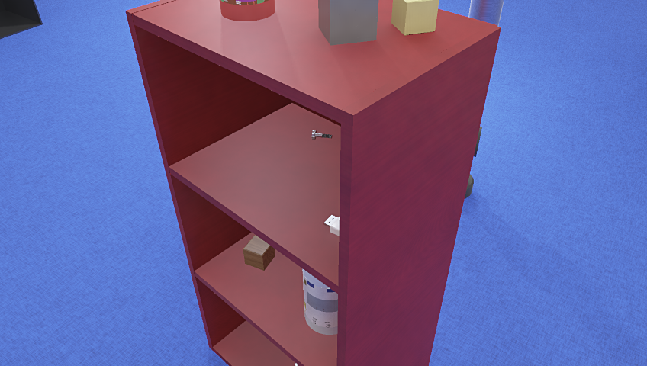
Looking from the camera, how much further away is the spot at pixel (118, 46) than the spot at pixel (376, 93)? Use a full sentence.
Depth-wise, the spot at pixel (118, 46) exceeds the spot at pixel (376, 93) by 1.407 metres.
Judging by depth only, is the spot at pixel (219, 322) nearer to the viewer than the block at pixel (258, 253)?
No
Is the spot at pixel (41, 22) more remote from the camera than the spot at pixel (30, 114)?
Yes
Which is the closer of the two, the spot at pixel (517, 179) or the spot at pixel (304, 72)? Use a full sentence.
Checking the spot at pixel (517, 179) against the spot at pixel (304, 72), the one with less depth is the spot at pixel (304, 72).
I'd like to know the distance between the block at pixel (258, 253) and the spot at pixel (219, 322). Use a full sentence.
distance from the block at pixel (258, 253) to the spot at pixel (219, 322) is roughly 0.186 metres
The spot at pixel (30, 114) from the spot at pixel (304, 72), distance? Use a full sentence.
Measured in 3D, the distance from the spot at pixel (30, 114) to the spot at pixel (304, 72) is 1.300 metres.
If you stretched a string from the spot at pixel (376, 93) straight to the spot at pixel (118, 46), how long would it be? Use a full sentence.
The segment joining the spot at pixel (376, 93) and the spot at pixel (118, 46) has a length of 1.641 metres.
